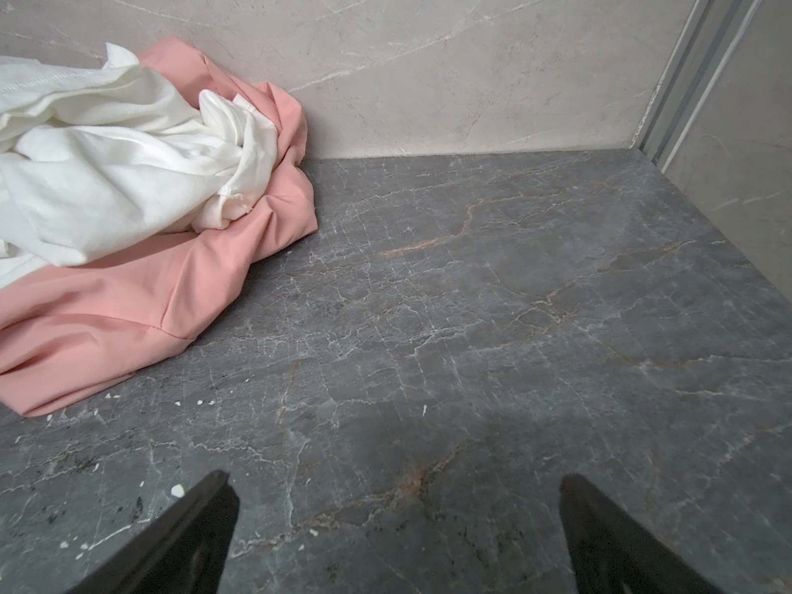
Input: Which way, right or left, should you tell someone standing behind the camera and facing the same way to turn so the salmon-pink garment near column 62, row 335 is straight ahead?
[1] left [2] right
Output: 1
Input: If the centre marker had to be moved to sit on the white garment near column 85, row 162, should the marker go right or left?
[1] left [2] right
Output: 1
